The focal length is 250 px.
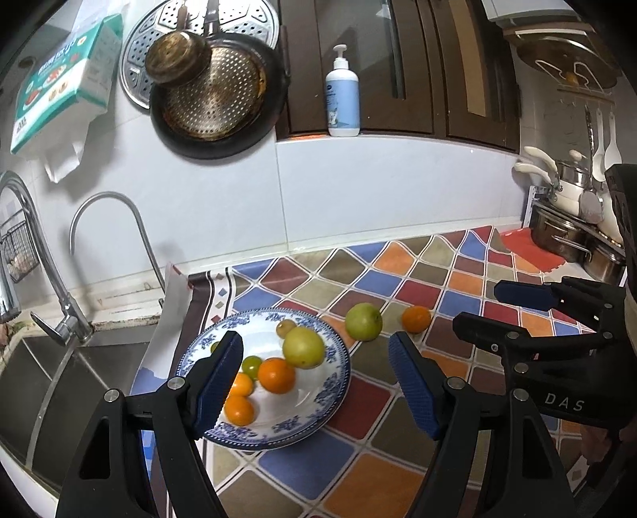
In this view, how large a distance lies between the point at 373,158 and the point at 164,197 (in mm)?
388

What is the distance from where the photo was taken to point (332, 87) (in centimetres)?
34.5

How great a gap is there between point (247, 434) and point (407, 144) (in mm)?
522

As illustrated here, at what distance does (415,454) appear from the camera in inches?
6.66

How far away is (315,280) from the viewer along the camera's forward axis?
0.45 metres

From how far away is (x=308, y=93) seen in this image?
15.25 inches

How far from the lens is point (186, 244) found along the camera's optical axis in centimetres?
41.6

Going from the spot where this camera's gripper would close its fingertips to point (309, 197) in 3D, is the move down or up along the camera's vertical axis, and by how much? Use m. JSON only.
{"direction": "up", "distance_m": 0.167}

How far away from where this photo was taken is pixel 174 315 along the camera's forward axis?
0.34m

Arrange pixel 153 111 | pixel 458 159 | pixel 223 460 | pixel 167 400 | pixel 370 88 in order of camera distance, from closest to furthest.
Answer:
pixel 167 400 → pixel 223 460 → pixel 153 111 → pixel 370 88 → pixel 458 159

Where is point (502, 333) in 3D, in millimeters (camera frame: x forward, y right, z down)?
(100, 99, 33)

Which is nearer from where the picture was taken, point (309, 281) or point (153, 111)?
point (153, 111)

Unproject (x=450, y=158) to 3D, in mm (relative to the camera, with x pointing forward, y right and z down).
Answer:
(439, 295, -247)

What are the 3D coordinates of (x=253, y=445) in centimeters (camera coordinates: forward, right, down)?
(18.1, -5.8, 16.4)

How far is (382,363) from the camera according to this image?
0.28 meters

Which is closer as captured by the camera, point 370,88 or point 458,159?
point 370,88

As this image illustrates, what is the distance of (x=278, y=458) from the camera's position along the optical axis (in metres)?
0.18

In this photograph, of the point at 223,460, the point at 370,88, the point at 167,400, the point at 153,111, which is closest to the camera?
the point at 167,400

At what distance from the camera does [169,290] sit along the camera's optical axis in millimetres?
343

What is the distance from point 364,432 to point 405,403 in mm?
56

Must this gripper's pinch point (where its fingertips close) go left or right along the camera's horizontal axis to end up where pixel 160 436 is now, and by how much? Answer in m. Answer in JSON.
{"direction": "left", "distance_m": 0.044}

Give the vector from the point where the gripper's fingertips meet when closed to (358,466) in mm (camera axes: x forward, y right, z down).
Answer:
(39, 39, 144)

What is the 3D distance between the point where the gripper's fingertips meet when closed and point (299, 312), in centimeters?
22.8

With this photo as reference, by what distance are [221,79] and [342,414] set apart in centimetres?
46.0

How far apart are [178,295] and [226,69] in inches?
14.64

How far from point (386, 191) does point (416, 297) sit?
213mm

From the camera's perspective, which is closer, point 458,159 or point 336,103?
point 336,103
